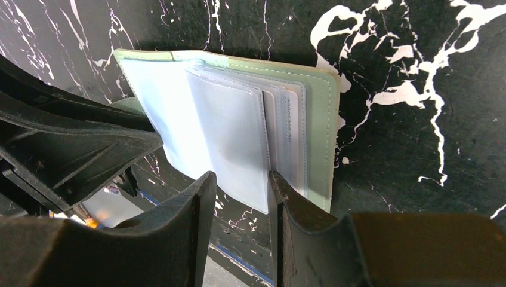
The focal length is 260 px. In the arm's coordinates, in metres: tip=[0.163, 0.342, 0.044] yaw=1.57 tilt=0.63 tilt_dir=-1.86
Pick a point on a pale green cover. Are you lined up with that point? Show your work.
Pale green cover: pixel (318, 79)
Where the gripper would land if lowered straight down: (254, 162)
Error right in the image ~ 0.029 m
Error up in the image ~ 0.060 m
Image right, in the arm's axes = (cos(yaw), sin(yaw)) = (cos(1.57), sin(1.57)) = (0.001, 1.000)
Image up, in the arm's axes = (-sin(yaw), cos(yaw)) = (-1.000, 0.001)
Move = error right * image right + error up * image up = 0.029 * (0.001, 1.000) + 0.060 * (-1.000, 0.001) = (-0.060, 0.029) m
Goal = tip + move = (0.163, 0.342) + (-0.060, 0.029) = (0.103, 0.371) m
Length of the move = sqrt((-0.060)**2 + 0.029**2) = 0.067 m
Lined up (within 0.02 m)? 0.067 >= 0.02, so no
